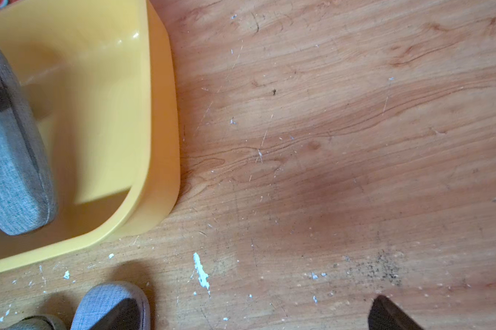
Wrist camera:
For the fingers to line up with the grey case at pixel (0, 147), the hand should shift 22cm left.
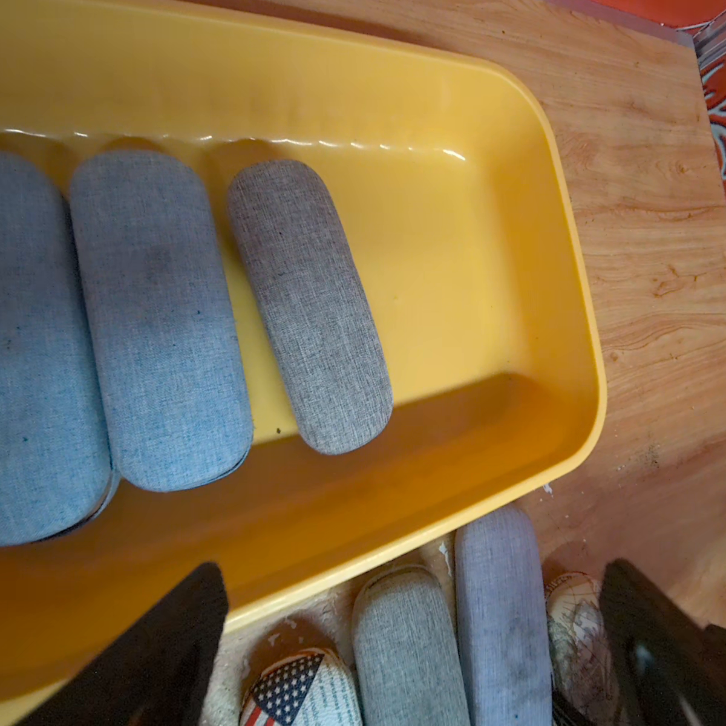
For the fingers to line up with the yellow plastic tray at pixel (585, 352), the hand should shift 12cm right.
